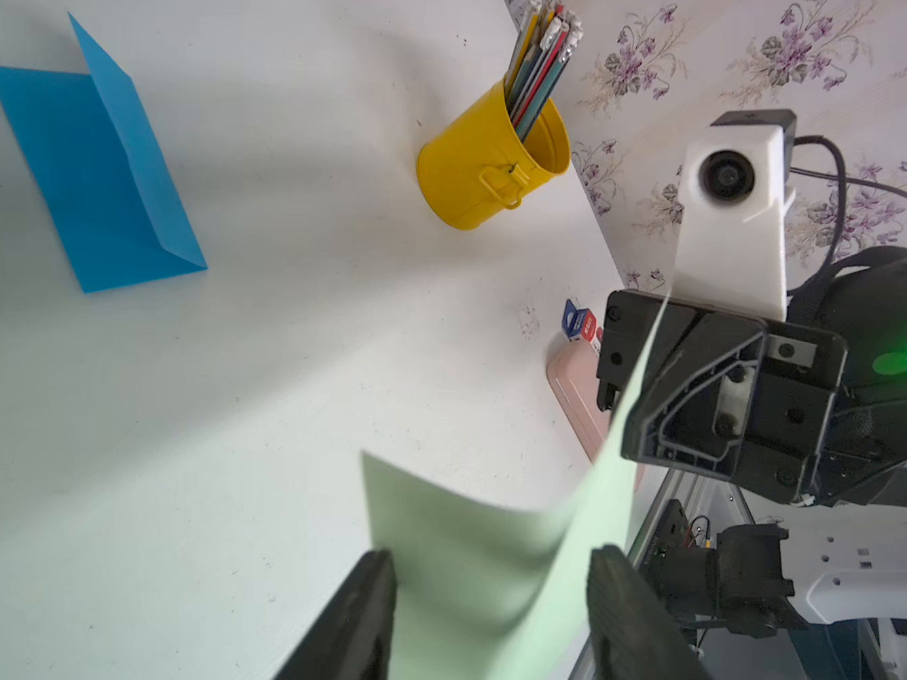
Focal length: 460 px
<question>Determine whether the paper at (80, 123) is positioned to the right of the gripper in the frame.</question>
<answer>no</answer>
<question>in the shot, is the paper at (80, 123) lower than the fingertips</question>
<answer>No.</answer>
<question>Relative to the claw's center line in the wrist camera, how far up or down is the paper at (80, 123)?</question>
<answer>Estimate: 6.0 centimeters up.</answer>
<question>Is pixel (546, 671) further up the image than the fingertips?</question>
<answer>No.</answer>
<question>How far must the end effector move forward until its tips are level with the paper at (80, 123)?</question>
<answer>About 20.8 centimeters along the axis.</answer>
